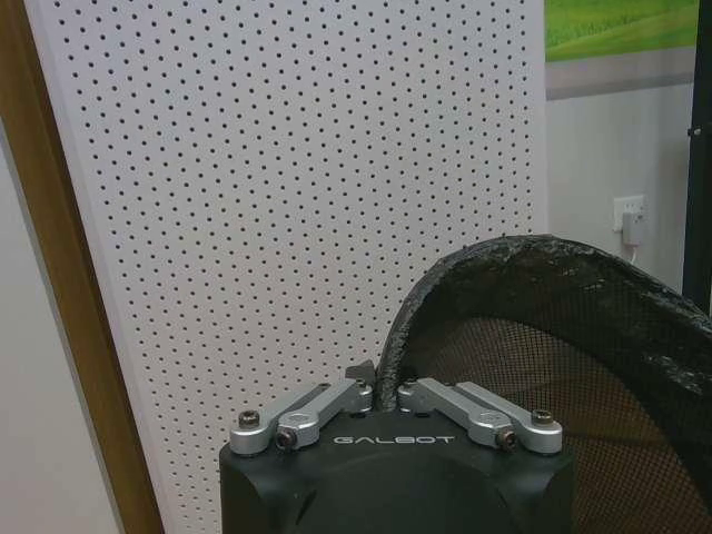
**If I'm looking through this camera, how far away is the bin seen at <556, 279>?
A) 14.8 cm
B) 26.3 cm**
B

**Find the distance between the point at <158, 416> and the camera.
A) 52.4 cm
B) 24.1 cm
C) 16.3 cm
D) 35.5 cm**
A

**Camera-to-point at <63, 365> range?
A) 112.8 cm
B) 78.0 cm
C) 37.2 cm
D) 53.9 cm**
D

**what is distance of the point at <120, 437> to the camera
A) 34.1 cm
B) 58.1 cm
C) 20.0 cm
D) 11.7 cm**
B

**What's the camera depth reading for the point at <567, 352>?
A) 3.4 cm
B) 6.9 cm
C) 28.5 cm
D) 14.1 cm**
C

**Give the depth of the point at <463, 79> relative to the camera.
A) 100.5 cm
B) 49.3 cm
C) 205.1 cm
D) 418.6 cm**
B

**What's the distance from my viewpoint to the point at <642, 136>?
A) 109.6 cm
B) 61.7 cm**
A

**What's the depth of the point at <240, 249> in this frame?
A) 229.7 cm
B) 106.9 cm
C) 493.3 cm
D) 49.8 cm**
D

